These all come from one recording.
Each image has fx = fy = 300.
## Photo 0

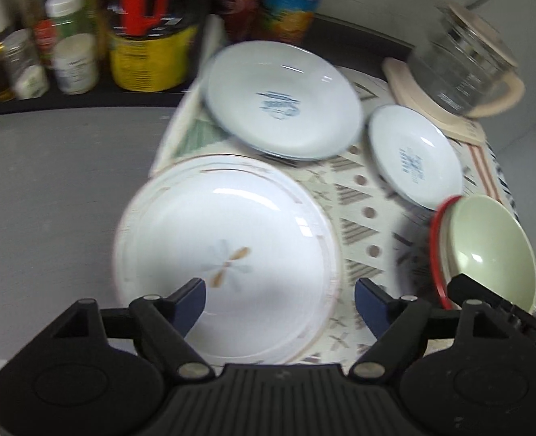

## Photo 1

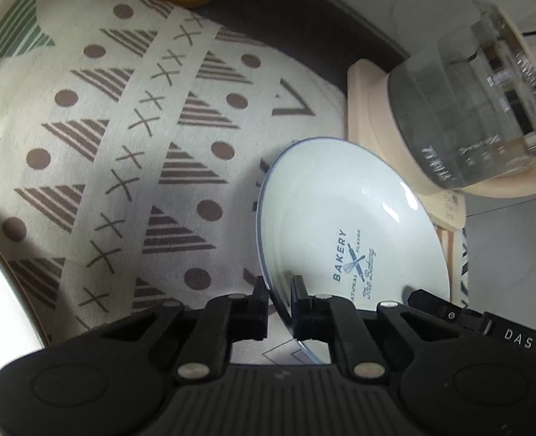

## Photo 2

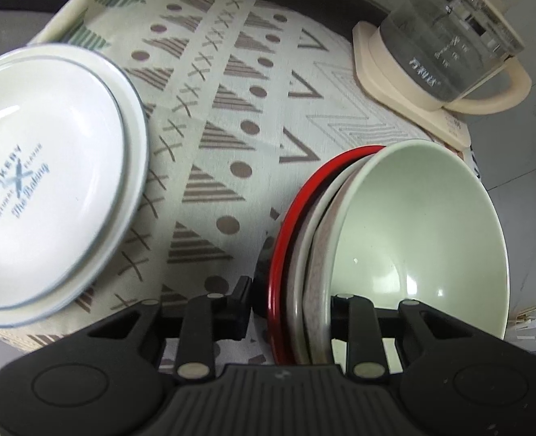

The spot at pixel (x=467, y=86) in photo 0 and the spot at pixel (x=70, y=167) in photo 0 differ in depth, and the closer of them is the spot at pixel (x=70, y=167) in photo 0.
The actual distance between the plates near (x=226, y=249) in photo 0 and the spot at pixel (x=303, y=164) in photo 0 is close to 5 inches.
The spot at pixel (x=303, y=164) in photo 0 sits 14 inches from the camera.
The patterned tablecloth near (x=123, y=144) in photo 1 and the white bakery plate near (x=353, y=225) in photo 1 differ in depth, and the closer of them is the patterned tablecloth.
